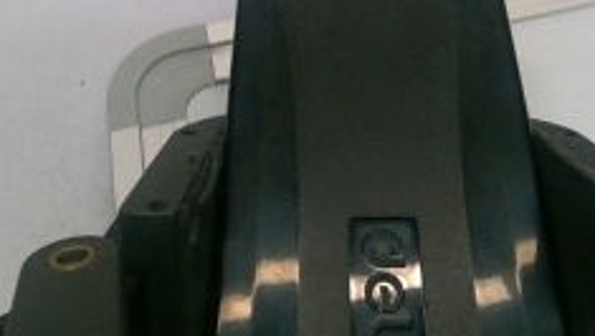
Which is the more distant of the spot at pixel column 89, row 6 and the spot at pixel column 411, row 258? That's the spot at pixel column 89, row 6.
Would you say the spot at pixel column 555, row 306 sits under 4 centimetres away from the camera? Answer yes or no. no
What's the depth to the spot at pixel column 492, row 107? It's roughly 8.8 centimetres from the lens.
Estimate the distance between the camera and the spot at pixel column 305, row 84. Its depth is about 9.1 centimetres.
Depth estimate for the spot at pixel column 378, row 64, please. It's roughly 9.2 centimetres from the lens.
